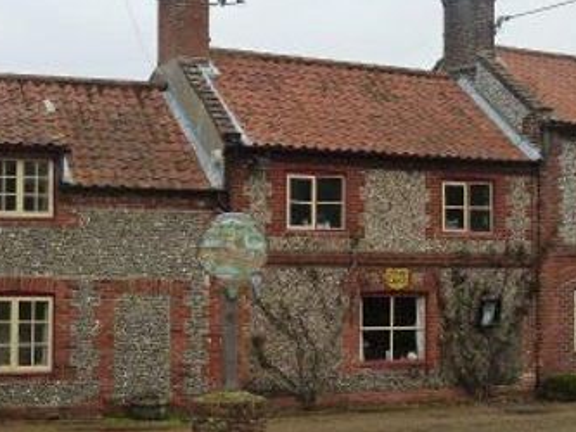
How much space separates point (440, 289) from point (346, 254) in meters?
2.28

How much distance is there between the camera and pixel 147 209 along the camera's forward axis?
891 inches

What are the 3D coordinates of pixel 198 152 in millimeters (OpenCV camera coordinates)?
(-1710, -1202, 23961)

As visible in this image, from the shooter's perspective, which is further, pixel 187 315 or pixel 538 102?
pixel 538 102

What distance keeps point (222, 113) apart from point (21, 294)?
5.14 m

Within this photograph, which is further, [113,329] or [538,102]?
[538,102]

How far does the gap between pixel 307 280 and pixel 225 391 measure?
6.67m

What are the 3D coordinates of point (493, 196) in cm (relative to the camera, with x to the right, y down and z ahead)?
(433, -42, 2617)

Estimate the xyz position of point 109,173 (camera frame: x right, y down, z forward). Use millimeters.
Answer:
(-3193, -759, 22620)

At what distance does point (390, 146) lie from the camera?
2501cm

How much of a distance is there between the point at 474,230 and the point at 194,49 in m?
6.91

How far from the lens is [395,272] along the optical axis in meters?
24.8

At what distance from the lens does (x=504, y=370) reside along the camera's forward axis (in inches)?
1021

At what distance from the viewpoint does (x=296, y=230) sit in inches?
943

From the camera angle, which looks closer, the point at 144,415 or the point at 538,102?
the point at 144,415

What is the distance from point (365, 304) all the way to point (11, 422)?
7.32m

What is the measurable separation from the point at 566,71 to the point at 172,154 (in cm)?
1140

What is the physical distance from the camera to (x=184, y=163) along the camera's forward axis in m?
23.5

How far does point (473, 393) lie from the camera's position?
25467mm

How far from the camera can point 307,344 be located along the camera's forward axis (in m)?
23.9

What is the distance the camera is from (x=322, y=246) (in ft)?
79.2
